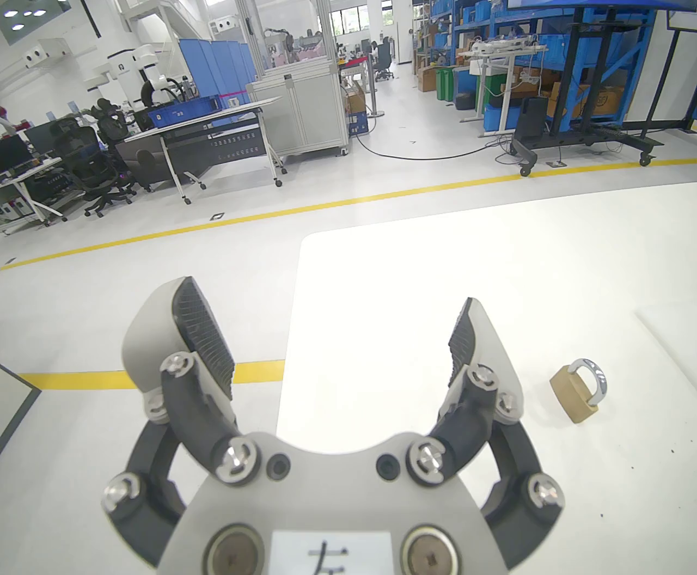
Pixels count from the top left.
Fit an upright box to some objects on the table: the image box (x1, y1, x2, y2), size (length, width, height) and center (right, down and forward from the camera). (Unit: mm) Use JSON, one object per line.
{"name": "brass padlock", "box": [550, 359, 607, 424], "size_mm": [43, 20, 60], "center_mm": [210, 92, 230]}

